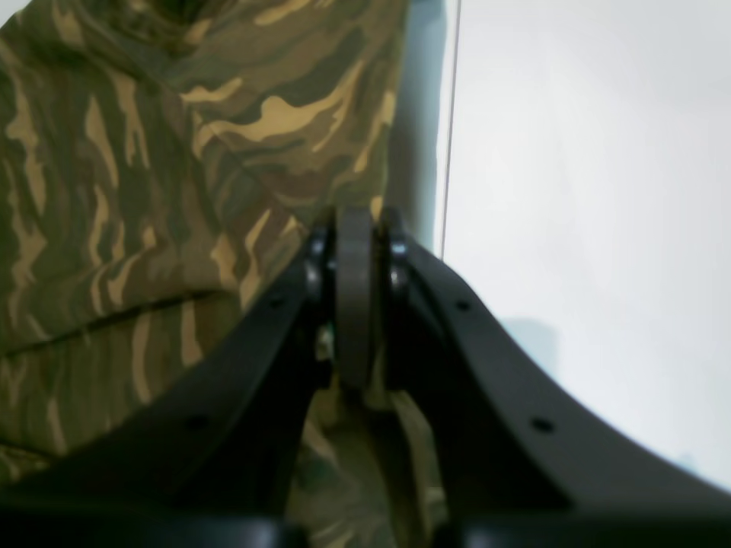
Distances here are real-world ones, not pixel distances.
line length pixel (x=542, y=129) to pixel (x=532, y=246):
4.8 cm
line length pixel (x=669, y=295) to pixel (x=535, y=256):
5.1 cm
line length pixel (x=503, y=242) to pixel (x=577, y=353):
5.5 cm
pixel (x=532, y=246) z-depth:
17.4 cm
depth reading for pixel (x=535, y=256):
17.4 cm
